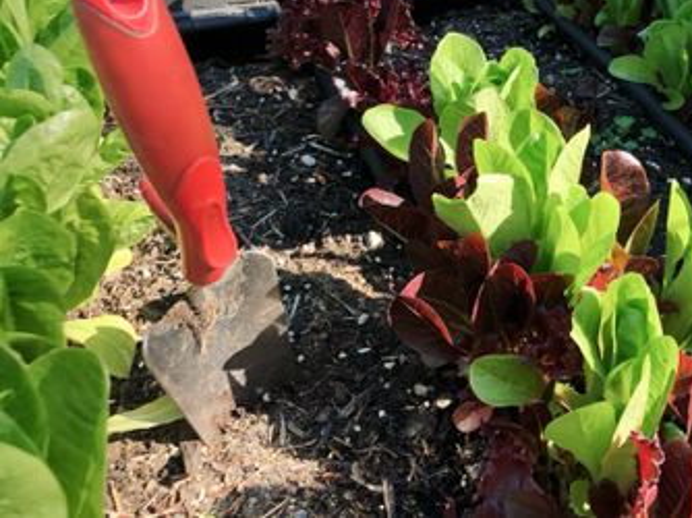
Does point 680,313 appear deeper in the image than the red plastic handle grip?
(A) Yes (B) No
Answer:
(A)
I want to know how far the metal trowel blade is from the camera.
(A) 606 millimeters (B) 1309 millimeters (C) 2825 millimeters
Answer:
(A)
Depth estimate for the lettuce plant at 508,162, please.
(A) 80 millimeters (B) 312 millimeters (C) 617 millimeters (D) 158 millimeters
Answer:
(C)
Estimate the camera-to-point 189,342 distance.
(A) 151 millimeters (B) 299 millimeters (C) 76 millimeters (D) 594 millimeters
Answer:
(D)
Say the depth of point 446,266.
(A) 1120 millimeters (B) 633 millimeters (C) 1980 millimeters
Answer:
(B)
